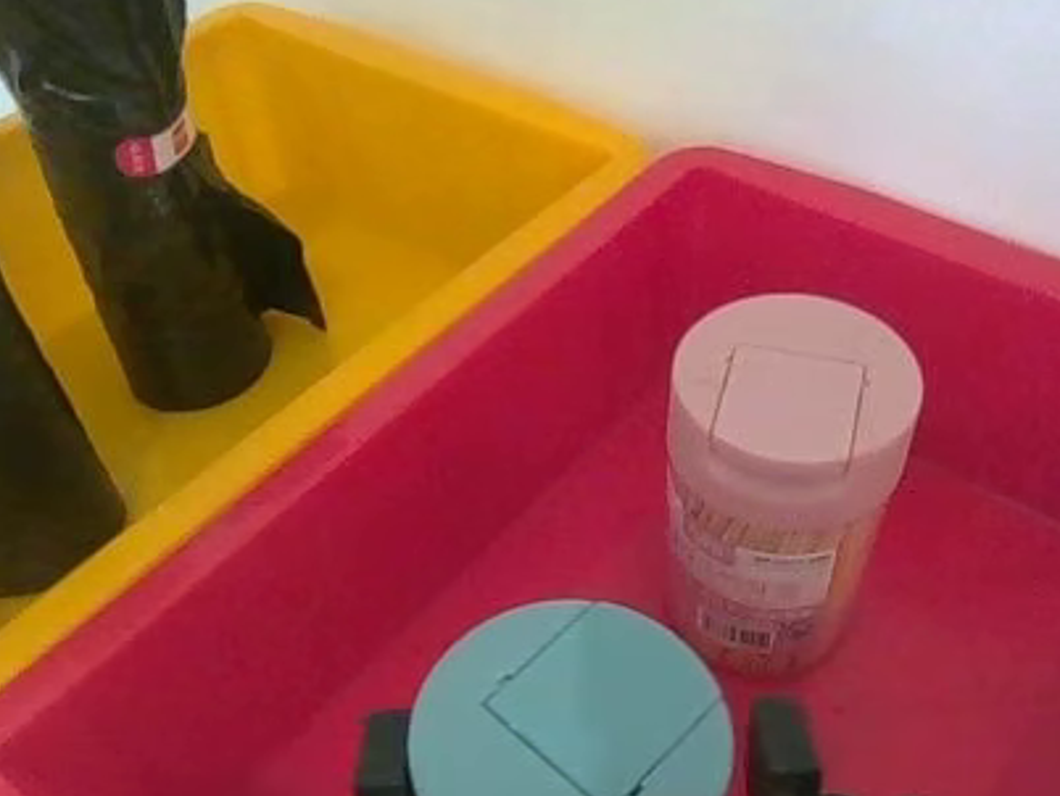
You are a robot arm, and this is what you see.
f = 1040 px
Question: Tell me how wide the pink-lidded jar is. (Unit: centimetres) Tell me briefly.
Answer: Around 4.4 cm, I'd say.

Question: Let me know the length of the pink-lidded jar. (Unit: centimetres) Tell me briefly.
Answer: Roughly 9.0 cm at its longest.

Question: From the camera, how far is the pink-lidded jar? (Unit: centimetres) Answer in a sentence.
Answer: It's about 20.3 cm away.

